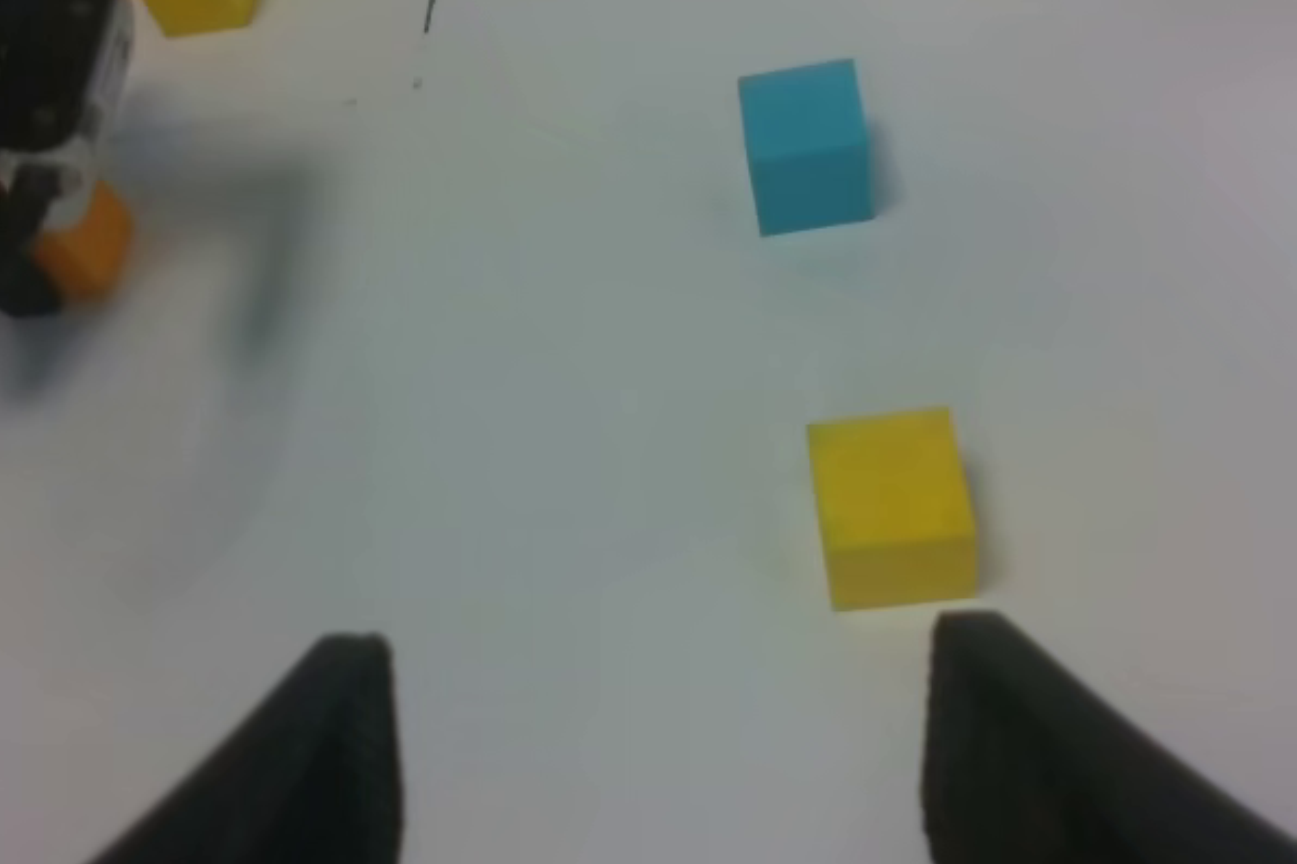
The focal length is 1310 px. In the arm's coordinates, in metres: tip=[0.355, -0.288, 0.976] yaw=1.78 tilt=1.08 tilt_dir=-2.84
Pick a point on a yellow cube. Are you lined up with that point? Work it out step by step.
Yellow cube: at (895, 505)
Spot straight below the gripper: below the image
Error right in the image ≈ 0.043 m
Error up in the image ≈ 0.140 m
Image right, in the arm's axes = (cos(yaw), sin(yaw)) = (cos(1.78), sin(1.78)) = (-0.208, 0.978)
Image up, in the arm's axes = (-sin(yaw), cos(yaw)) = (-0.978, -0.208)
Move = error right × image right + error up × image up = 0.043 × (-0.208, 0.978) + 0.140 × (-0.978, -0.208) = (-0.146, 0.013) m
Goal = tip + move = (0.355, -0.288) + (-0.146, 0.013) = (0.209, -0.275) m
Distance to move = √((-0.146)² + 0.013²) = 0.147 m
Lined up (within 0.02 m)? 0.147 ≥ 0.02, so no
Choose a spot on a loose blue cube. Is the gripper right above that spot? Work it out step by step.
Loose blue cube: at (808, 144)
Spot straight below the gripper: below the image
Error right in the image ≈ 0.035 m
Error up in the image ≈ 0.275 m
Image right, in the arm's axes = (cos(yaw), sin(yaw)) = (cos(1.78), sin(1.78)) = (-0.208, 0.978)
Image up, in the arm's axes = (-sin(yaw), cos(yaw)) = (-0.978, -0.208)
Move = error right × image right + error up × image up = 0.035 × (-0.208, 0.978) + 0.275 × (-0.978, -0.208) = (-0.276, -0.023) m
Goal = tip + move = (0.355, -0.288) + (-0.276, -0.023) = (0.079, -0.311) m
Distance to move = √((-0.276)² + (-0.023)²) = 0.277 m
Lined up (within 0.02 m)? 0.277 ≥ 0.02, so no
